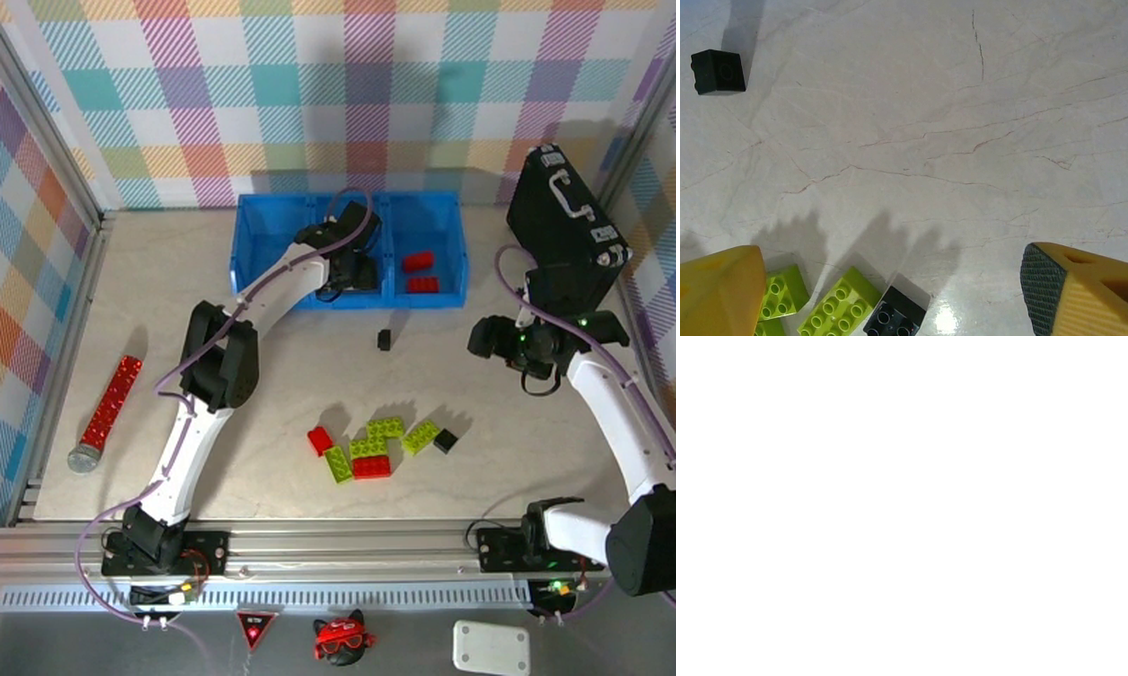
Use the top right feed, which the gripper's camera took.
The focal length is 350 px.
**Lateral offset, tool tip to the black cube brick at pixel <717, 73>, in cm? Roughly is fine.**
13 centimeters left

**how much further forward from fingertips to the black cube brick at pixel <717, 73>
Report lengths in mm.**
188 millimeters

